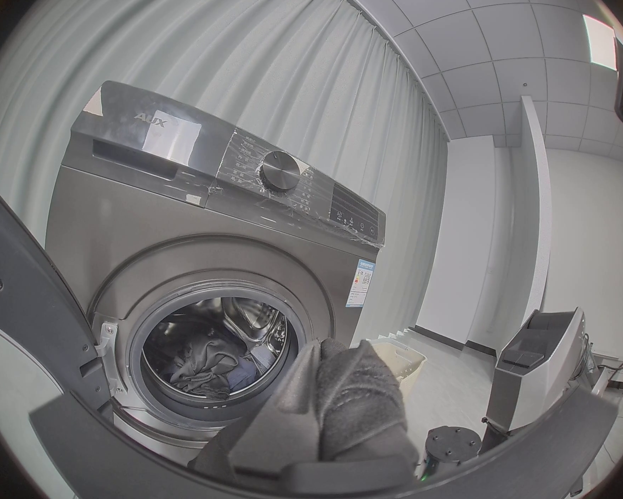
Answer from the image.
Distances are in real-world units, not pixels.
Q1. Tell me the distance between the spot at pixel (429, 344) and the spot at pixel (236, 153). Answer in a sentence.
A1. They're about 2526 millimetres apart.

Q2. Now determine: the spot at pixel (271, 255) or the spot at pixel (236, 153), which is farther from the camera? Tell me briefly.
A2. Farther: the spot at pixel (271, 255)

Q3. Of the spot at pixel (336, 267) and the spot at pixel (363, 332), which one is farther from the camera? Tell me briefly.
A3. the spot at pixel (363, 332)

Q4. Is the spot at pixel (197, 289) or is the spot at pixel (463, 198) the farther one from the camera? Answer in a sentence.
A4. That would be the spot at pixel (463, 198).

Q5. Let me know the depth of the spot at pixel (429, 344). Tell me briefly.
A5. Approximately 1804 millimetres.

Q6. Can you measure the spot at pixel (336, 267) to the spot at pixel (271, 255)? Tell me briefly.
A6. 135 millimetres

Q7. Now find how far the spot at pixel (463, 198) is from the spot at pixel (197, 289). Tell me briefly.
A7. Straight line: 2924 millimetres.

